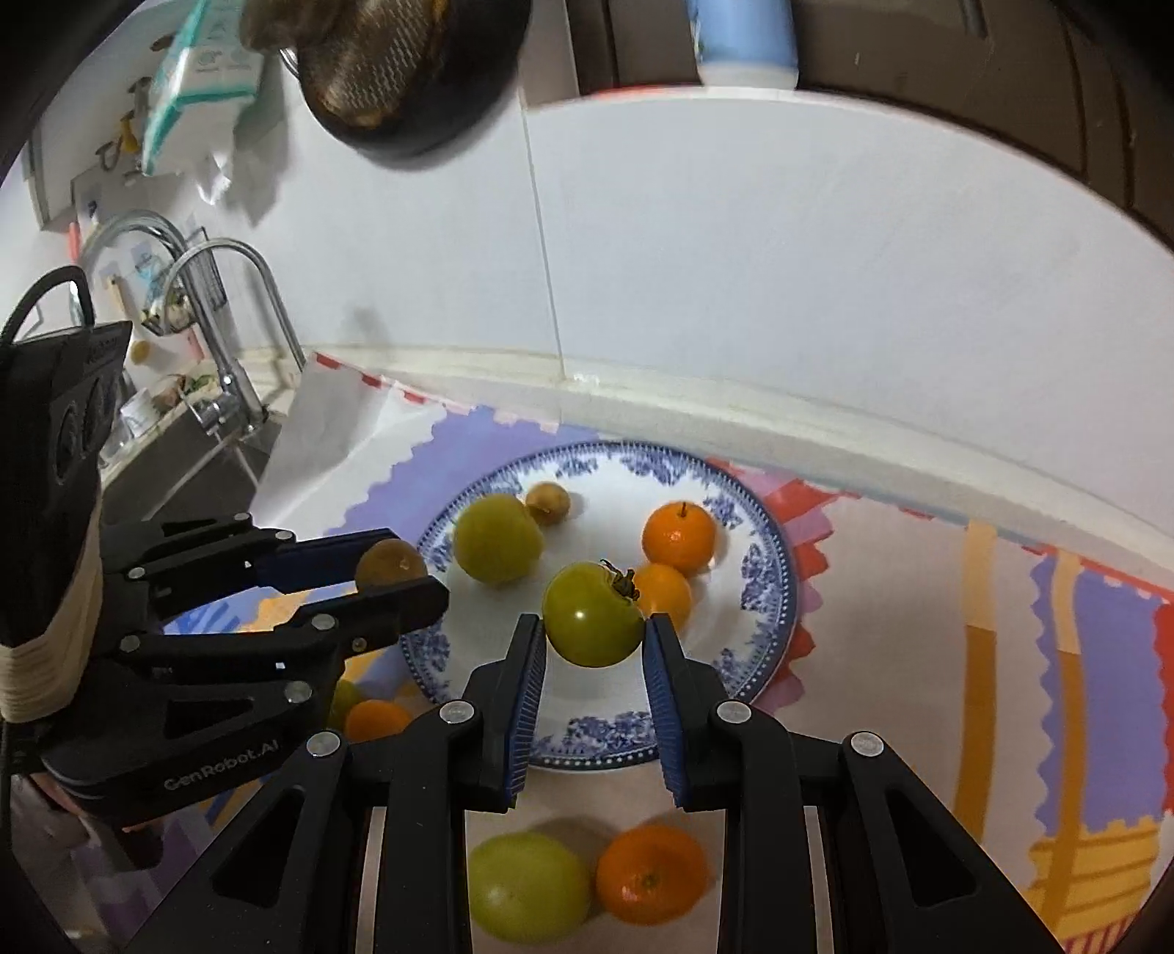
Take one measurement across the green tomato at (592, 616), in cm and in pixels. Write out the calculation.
Actual span ≈ 2.9 cm
Edges: (583, 561), (601, 667)
Span in the image = sqrt((601 - 583)^2 + (667 - 561)^2) = 108 px
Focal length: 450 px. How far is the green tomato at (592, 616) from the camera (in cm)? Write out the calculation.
Distance from the camera = focal length * actual span / span in the image = 450 * 2.9 / 108 = 12.1 cm
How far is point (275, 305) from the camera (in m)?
0.29
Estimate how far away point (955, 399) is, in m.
0.20
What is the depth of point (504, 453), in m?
0.34
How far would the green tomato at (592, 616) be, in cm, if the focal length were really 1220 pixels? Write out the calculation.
Distance from the camera = focal length * actual span / span in the image = 1220 * 2.9 / 108 = 32.8 cm
